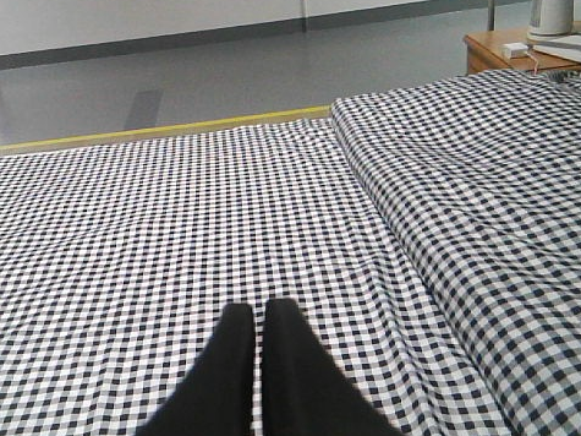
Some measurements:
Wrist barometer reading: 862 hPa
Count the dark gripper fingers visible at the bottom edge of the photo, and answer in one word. Two
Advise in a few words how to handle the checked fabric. Pinch gently and lift slowly
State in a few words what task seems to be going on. Possibly making a bed
please estimate depth for the brown bedside counter at column 489, row 49
Measure in cm. Number only. 185
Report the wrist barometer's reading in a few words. 862 hPa
Would the white cylindrical appliance at column 553, row 6 be farther from the viewpoint than the spot at pixel column 93, row 431? Yes
Determine the distance from the brown bedside counter at column 489, row 49 to the grey floor at column 188, row 75. Measure in cm. Number only. 226
